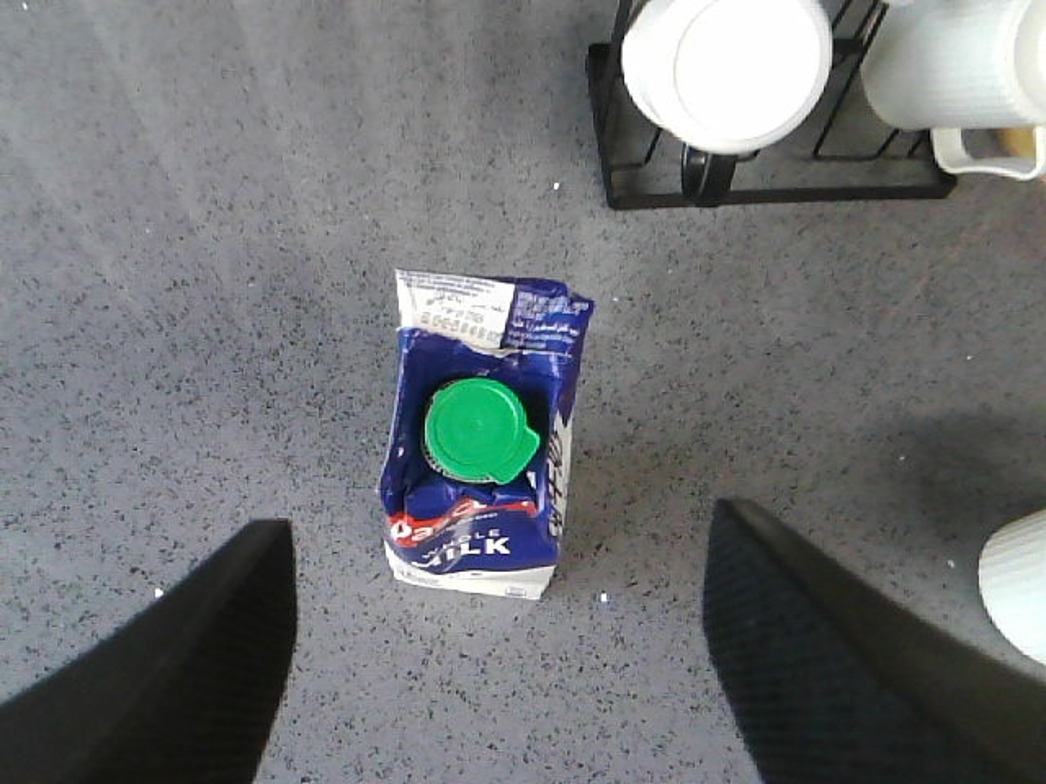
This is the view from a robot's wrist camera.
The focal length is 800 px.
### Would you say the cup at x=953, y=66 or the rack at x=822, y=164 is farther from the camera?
That's the rack.

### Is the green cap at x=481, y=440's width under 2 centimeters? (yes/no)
no

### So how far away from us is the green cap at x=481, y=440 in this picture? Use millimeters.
Depth: 244 millimeters.

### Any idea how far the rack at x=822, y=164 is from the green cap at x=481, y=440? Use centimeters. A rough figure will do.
About 39 centimeters.

